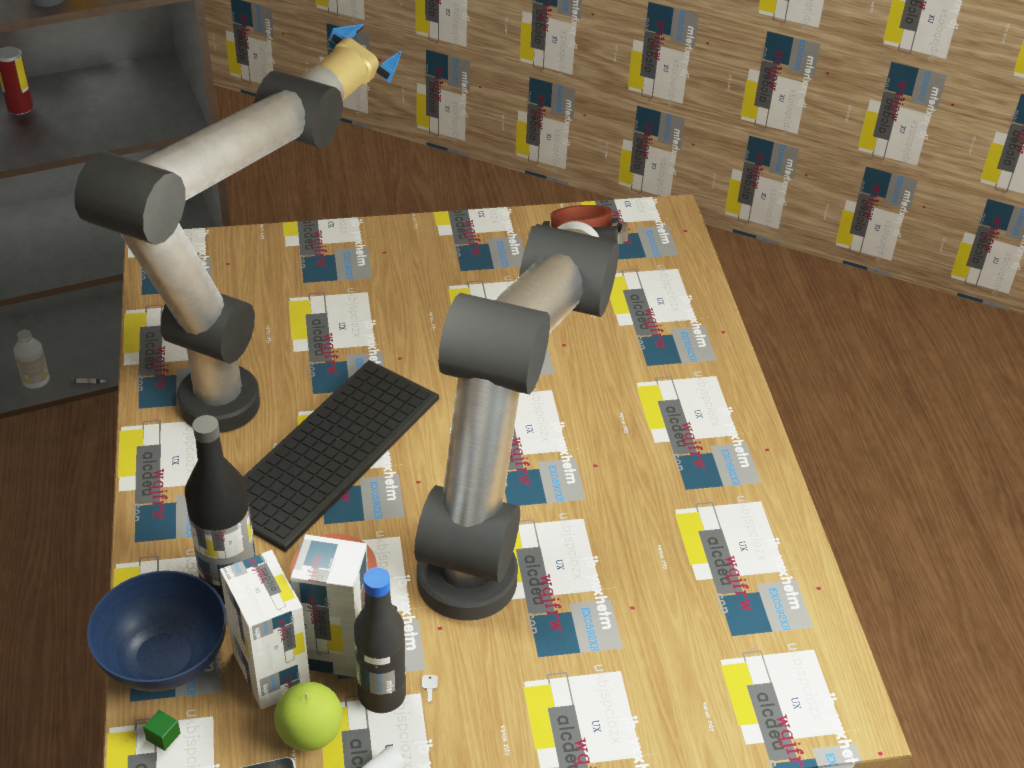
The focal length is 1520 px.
which is nearer, the keyboard at (331, 451) or the box at (330, 600) box
Given the key at (429, 685) and point (767, 353), return the one closer to the camera. key at (429, 685)
At what distance from the camera does the bottle at (217, 507) appear (cm)? Number only. 185
I need the actual distance from the box at (330, 600) to the key at (429, 685), not the on-screen one. Report lengths in cm. Number only. 19
